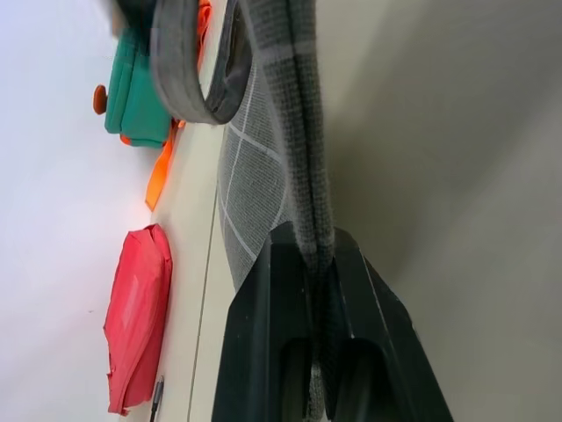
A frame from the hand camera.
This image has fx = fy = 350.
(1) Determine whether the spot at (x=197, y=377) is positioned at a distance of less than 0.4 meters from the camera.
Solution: yes
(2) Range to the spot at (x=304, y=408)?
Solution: approximately 0.065 meters
